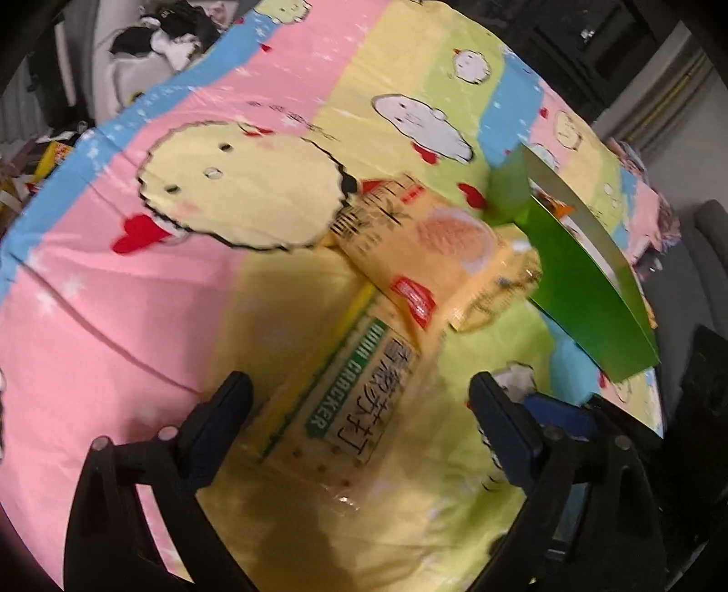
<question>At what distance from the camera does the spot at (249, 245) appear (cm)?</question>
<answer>The depth is 13.3 cm.</answer>
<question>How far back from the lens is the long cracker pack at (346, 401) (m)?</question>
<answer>0.101 m from the camera.</answer>
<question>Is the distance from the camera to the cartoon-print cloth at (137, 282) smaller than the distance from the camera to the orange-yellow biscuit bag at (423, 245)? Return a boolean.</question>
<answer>True</answer>
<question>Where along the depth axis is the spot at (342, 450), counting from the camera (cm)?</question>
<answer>The depth is 8.8 cm.</answer>
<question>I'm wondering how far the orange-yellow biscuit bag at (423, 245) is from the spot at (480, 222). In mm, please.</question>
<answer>Approximately 37 mm.</answer>
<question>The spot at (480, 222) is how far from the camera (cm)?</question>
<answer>It's 13.7 cm away.</answer>
